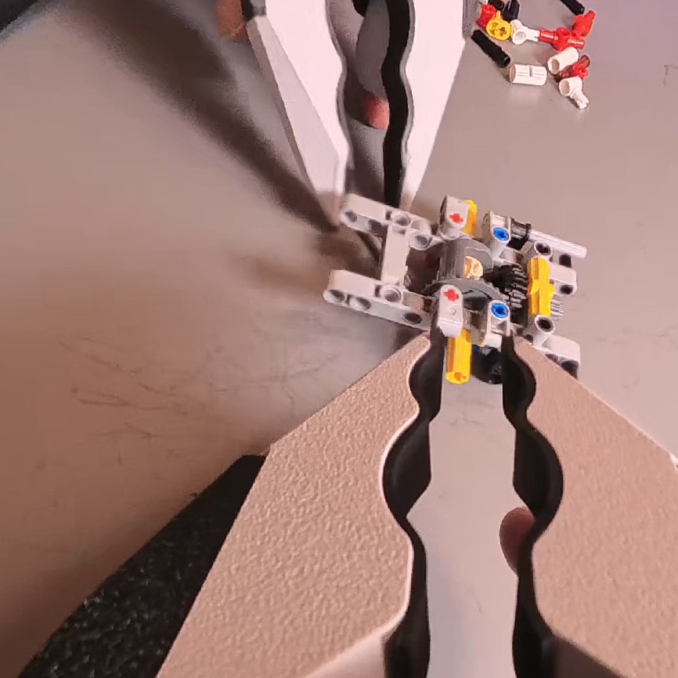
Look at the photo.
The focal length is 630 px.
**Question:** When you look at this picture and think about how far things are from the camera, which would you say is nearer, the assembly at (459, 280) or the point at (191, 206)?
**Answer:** assembly at (459, 280)

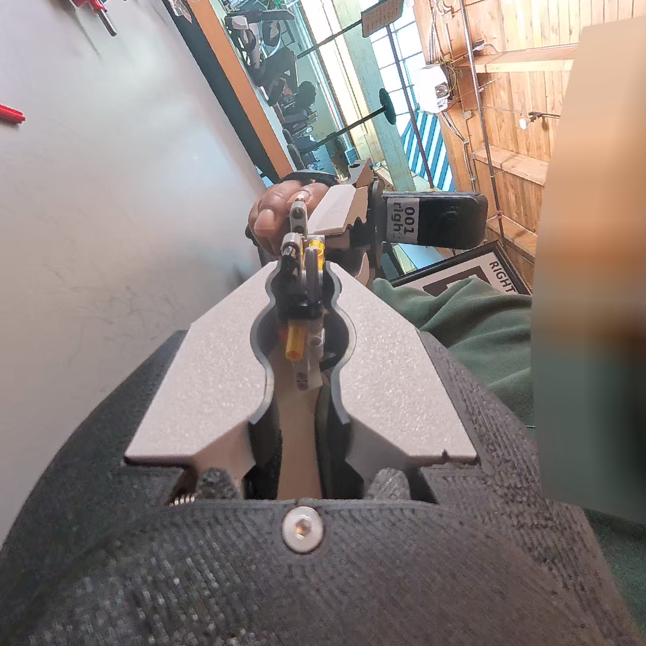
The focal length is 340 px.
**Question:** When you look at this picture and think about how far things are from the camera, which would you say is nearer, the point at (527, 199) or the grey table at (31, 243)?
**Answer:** grey table at (31, 243)

